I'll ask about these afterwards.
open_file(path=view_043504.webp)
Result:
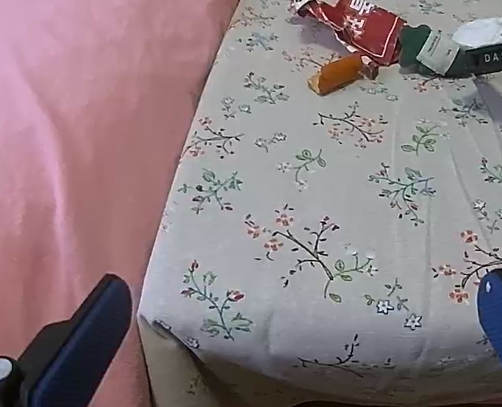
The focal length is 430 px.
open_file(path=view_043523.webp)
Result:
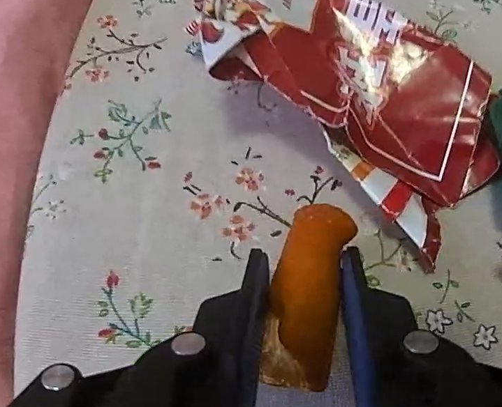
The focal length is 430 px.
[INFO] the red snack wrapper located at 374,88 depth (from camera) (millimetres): 159
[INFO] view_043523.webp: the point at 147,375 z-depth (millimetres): 74
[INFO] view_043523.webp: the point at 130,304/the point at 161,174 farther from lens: point at 161,174
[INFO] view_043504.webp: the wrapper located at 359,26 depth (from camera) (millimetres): 390
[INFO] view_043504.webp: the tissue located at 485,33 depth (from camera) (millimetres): 343
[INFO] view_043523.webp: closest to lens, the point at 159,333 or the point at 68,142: point at 159,333
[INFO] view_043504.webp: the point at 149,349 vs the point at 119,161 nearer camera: point at 149,349
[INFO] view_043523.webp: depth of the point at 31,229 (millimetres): 157
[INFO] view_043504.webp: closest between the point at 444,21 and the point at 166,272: point at 166,272
